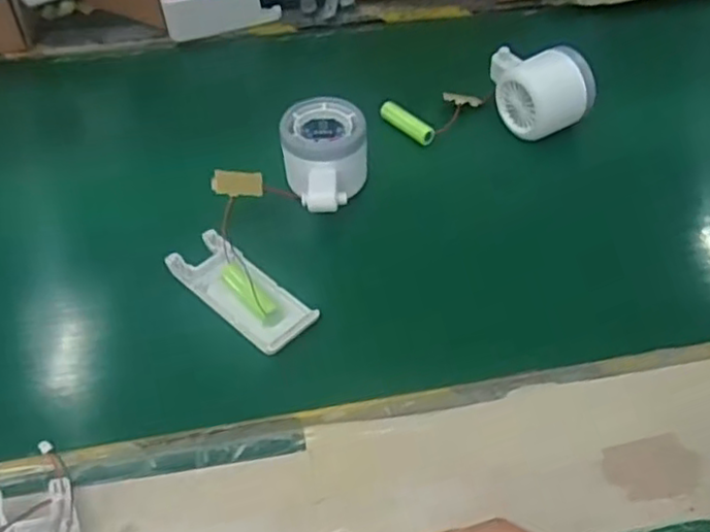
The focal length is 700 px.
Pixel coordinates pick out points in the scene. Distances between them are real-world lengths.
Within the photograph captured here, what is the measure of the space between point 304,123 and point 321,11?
23.2cm

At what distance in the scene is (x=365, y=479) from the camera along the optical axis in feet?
1.130

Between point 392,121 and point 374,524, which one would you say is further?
point 392,121

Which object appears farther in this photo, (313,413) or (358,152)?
(358,152)

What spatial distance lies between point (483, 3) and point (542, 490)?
0.508 m

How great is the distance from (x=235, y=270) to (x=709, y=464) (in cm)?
28.9

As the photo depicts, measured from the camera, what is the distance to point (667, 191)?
1609mm

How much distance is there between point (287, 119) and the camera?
0.487m

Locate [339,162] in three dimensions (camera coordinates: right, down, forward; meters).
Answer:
(-0.011, -0.071, 0.478)

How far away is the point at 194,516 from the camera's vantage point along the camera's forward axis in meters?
0.340

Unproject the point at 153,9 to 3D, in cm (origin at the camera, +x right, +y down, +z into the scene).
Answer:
(-18.2, -23.2, 64.3)

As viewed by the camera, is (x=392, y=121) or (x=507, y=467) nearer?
(x=507, y=467)

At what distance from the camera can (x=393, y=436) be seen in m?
0.360

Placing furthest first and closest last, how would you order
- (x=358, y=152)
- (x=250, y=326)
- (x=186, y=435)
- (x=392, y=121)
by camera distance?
1. (x=392, y=121)
2. (x=358, y=152)
3. (x=250, y=326)
4. (x=186, y=435)

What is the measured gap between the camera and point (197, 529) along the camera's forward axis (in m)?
0.336

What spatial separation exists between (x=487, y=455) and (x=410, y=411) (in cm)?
4.8

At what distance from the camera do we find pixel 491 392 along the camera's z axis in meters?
0.383

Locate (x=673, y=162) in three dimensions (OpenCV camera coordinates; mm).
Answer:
(749, -244, 1605)

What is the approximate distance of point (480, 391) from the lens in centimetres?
38.5

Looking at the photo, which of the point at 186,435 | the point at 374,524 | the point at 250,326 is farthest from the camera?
the point at 250,326

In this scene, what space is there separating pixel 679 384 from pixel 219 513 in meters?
0.251

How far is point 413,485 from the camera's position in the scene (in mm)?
342
